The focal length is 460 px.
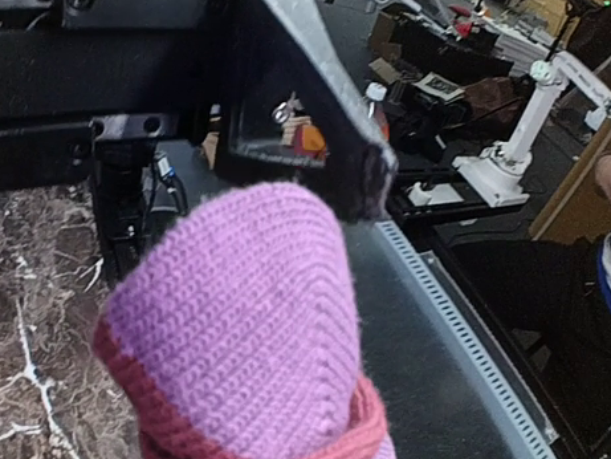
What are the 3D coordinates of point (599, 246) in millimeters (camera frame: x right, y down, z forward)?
(660, 43, 876)

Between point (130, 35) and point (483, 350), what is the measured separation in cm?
67.9

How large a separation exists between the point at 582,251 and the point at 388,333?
61.5cm

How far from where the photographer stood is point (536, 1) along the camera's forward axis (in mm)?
4353

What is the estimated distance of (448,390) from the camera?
582 mm

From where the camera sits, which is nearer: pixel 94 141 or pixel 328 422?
pixel 328 422

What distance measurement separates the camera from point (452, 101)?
309.1 centimetres

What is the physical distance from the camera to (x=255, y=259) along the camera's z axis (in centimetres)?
5.8

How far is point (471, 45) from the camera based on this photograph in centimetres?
341.3

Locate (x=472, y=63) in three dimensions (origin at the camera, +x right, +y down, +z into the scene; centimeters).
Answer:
(136.2, -130.9, 332.8)

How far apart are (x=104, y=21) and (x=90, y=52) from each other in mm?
10

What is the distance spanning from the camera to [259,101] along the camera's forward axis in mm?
125

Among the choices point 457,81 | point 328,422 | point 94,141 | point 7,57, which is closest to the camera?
point 328,422

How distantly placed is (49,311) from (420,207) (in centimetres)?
67.6

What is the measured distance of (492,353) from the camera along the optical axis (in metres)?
0.660

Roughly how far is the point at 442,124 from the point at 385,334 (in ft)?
9.082

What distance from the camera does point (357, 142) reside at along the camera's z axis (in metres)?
0.091

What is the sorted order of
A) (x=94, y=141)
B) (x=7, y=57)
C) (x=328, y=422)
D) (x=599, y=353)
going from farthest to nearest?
1. (x=599, y=353)
2. (x=94, y=141)
3. (x=7, y=57)
4. (x=328, y=422)

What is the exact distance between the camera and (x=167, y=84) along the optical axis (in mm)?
129

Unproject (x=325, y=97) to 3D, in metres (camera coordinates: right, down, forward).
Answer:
(0.005, -0.029, 0.097)

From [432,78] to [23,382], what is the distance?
341.5cm

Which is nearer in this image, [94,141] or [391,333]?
[94,141]
